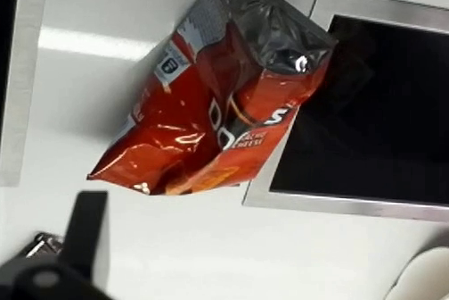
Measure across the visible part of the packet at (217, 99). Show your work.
Actual size ~ 15.6 cm
Opposite edges: (151, 194), (285, 2)
Size in the image = sqrt((285 - 151)**2 + (194 - 2)**2) = 234 px
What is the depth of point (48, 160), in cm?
48.5
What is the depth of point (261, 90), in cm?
37.2
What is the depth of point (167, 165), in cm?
44.4
